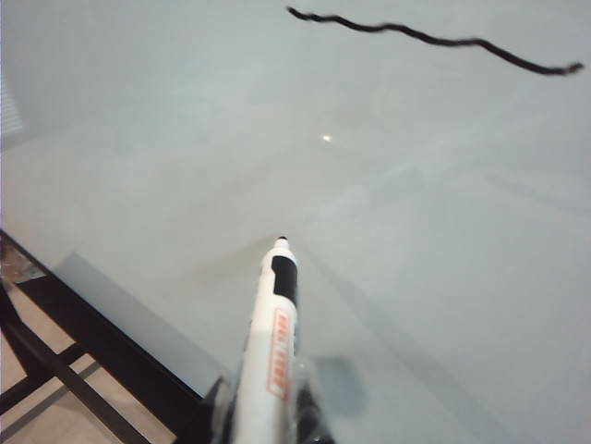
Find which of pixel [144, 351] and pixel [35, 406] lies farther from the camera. Pixel [35, 406].
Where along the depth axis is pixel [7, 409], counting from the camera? 103.0 cm.
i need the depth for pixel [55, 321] 46.0 cm.
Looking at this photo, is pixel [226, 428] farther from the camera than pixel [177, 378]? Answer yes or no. No.
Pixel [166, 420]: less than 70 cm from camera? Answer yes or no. Yes.
